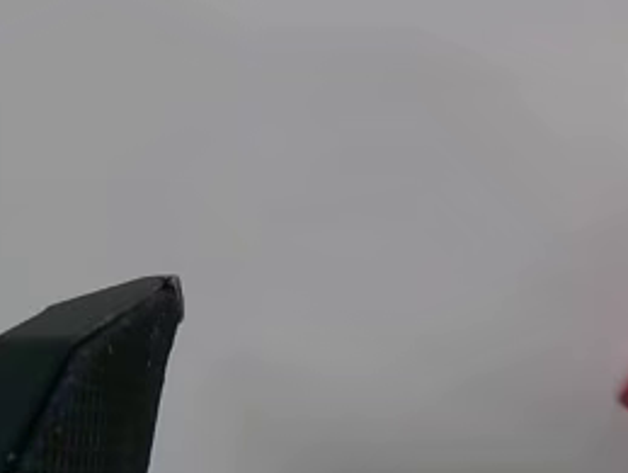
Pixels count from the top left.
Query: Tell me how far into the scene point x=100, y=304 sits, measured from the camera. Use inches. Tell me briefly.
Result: Along the camera's viewing axis, point x=100, y=304 is 3.6 inches out.
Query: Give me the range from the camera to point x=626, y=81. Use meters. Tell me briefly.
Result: From the viewpoint of this photo, point x=626, y=81 is 0.198 meters away.
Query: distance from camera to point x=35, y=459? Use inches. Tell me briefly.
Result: Point x=35, y=459 is at a depth of 2.7 inches.
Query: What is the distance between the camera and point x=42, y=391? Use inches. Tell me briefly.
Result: The depth of point x=42, y=391 is 2.8 inches.
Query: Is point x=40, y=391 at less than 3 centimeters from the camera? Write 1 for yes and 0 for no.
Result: 0
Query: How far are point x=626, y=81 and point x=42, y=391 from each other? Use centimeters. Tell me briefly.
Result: As the crow flies, point x=626, y=81 to point x=42, y=391 is 15.9 centimeters.
